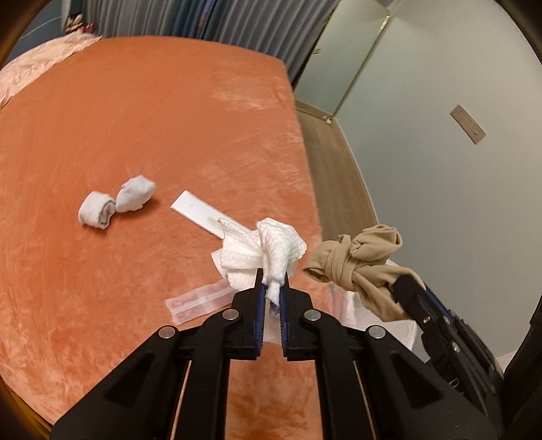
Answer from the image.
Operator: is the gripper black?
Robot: Yes, the gripper is black.
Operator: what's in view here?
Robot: An orange-covered surface with two small white bundles, flat white and clear strips, crumpled white material, a tan knotted cloth, a black gripper and a pale wall with a plate on it.
Operator: What's the depth to point (179,201)?
Robot: roughly 13.4 in
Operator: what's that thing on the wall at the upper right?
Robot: It's a small rectangular plate that looks like a wall switch or outlet.
Operator: From the viewpoint of this shot, is the flat white packet located at (198,213) under 20 in away?
Robot: yes
Operator: how far away is the orange bed located at (135,118) from the camera in this shot
Robot: roughly 15.7 in
Operator: Work out whether point (419,228) or point (200,311) is the more distant one.
Robot: point (419,228)
